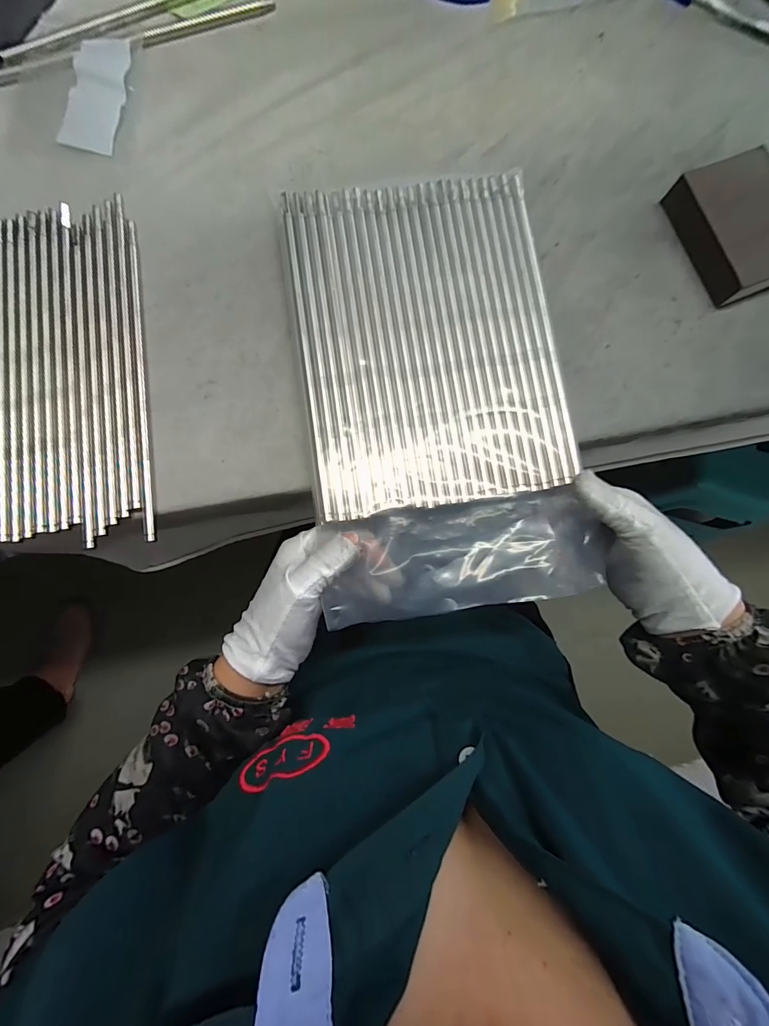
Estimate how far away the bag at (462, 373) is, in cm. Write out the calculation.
Endpoints: (422, 183), (468, 609)
Real size ≈ 30.0 cm
Size in pixels = √((468 − 422)² + (609 − 183)²) = 428 px
Focal length ≈ 410 px
Depth = focal length × real size ÷ size in pixels = 410 × 30.0 ÷ 428 = 28.7 cm
